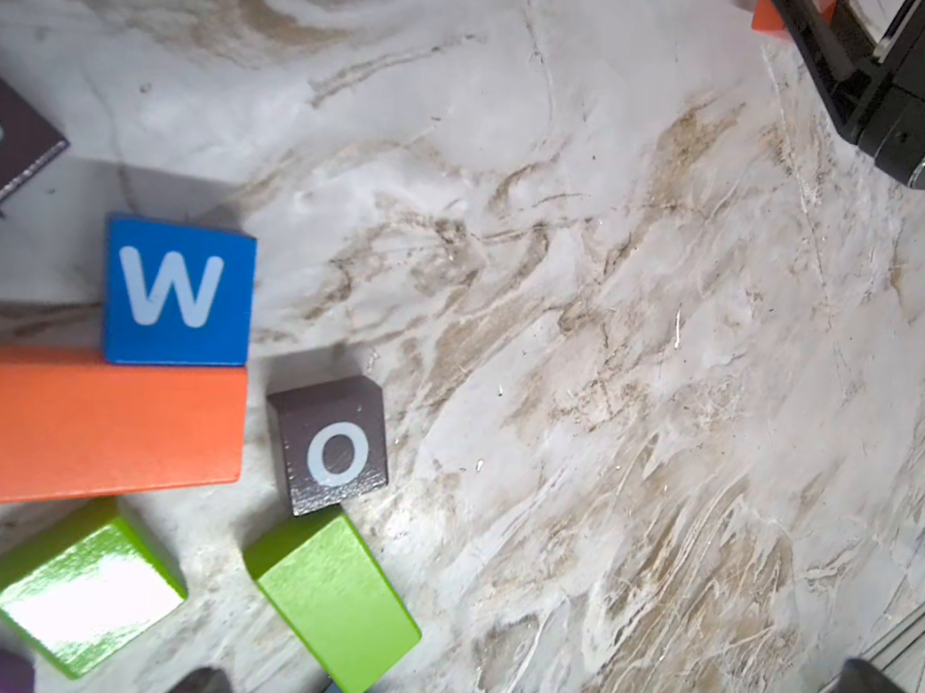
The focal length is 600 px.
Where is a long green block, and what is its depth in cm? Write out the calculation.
Position in the image: (85, 585)
Edge pixels: (43, 532), (125, 644)
Size in the image = sqrt((125 - 43)^2 + (644 - 532)^2) = 139 px
Actual size: about 3.2 cm
Depth = focal length * actual size / size in the image = 600 * 3.2 / 139 = 13.8 cm
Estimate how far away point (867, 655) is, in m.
0.555
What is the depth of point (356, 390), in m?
0.171
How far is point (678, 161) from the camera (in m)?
0.244
